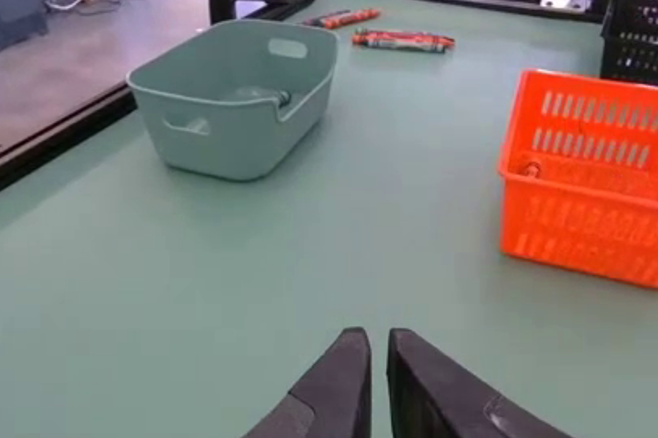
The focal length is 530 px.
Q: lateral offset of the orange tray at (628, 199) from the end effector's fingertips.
right by 137 mm
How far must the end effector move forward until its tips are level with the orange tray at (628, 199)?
157 mm
